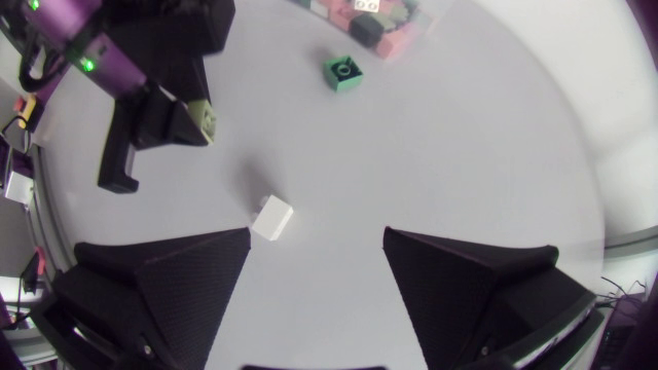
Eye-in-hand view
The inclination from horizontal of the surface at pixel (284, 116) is 0°.
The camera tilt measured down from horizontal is 77°.
